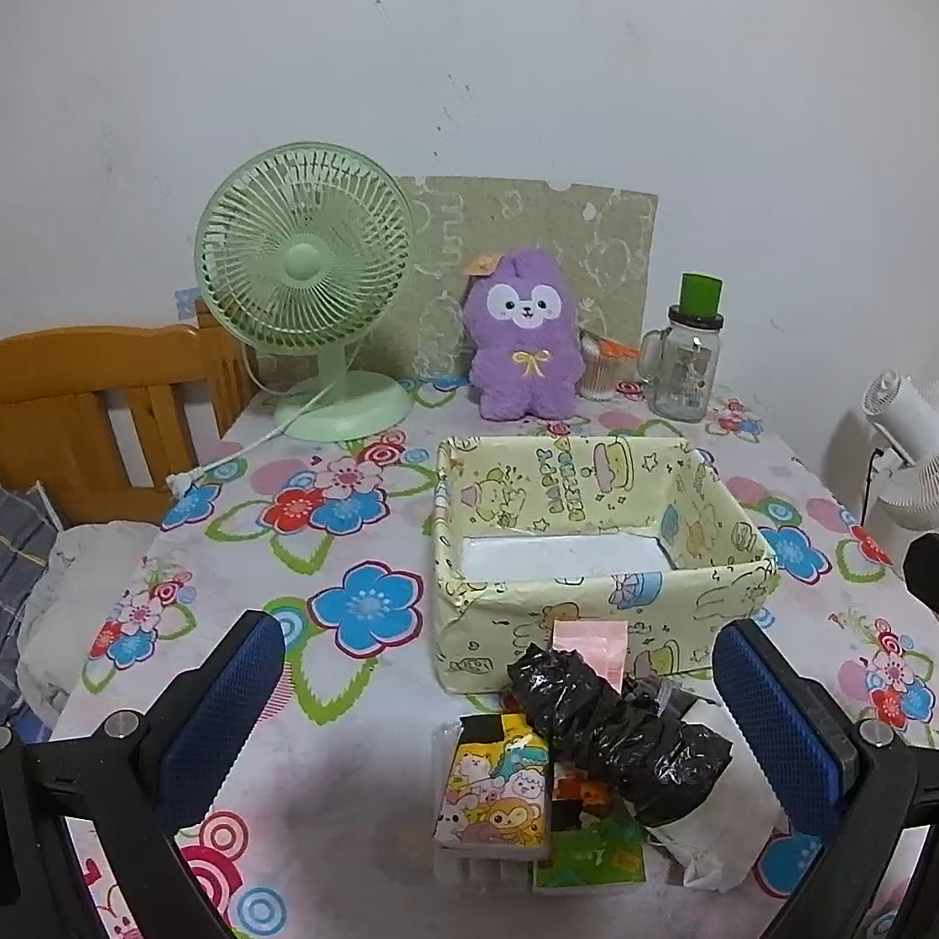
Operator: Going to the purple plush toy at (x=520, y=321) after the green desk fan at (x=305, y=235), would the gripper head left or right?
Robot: right
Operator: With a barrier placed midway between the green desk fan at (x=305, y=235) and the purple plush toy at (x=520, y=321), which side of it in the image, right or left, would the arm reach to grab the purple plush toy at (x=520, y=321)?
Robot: right
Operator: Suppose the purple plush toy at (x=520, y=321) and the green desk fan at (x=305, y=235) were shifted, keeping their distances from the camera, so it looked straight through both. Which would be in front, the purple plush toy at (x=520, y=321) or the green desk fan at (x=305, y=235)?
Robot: the green desk fan
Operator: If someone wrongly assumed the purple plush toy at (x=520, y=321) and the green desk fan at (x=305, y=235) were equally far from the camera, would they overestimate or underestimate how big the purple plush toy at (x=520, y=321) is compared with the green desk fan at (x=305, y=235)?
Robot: underestimate
